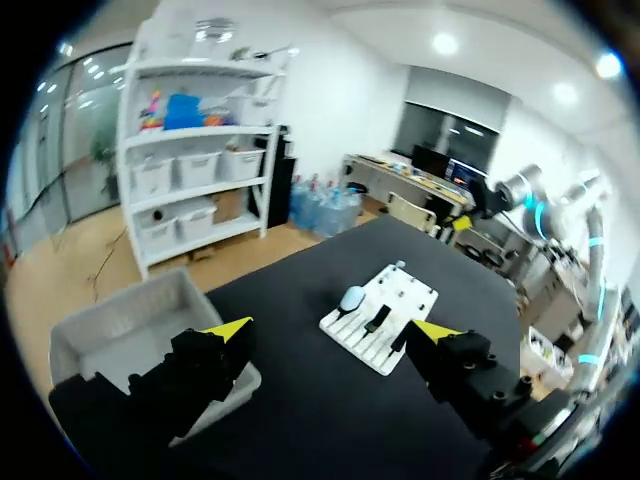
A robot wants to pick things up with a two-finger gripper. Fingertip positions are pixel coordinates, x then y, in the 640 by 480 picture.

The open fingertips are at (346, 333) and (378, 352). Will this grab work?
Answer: No

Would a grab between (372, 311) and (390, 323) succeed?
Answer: Yes

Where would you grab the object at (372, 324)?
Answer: [[365, 320], [382, 332]]

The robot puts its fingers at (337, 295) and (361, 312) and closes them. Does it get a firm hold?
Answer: Yes

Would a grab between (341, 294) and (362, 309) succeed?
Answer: Yes

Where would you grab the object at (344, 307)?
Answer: [[340, 295], [359, 310]]

